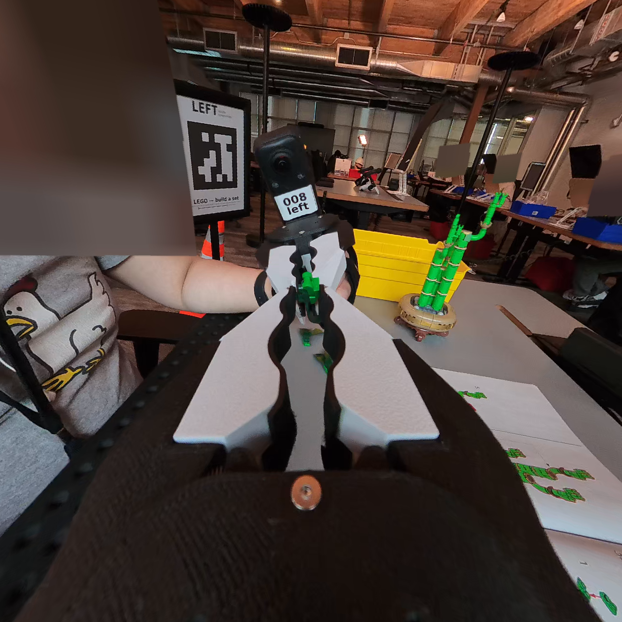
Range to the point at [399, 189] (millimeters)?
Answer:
2130 millimeters.
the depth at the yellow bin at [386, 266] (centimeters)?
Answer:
54.0 centimeters.
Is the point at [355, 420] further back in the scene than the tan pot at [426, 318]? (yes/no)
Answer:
No.
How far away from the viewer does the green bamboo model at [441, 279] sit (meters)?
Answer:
0.441 meters.
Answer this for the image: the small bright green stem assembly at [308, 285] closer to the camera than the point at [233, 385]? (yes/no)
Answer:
No.
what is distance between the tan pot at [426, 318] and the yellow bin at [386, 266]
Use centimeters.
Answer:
15.4 centimeters.
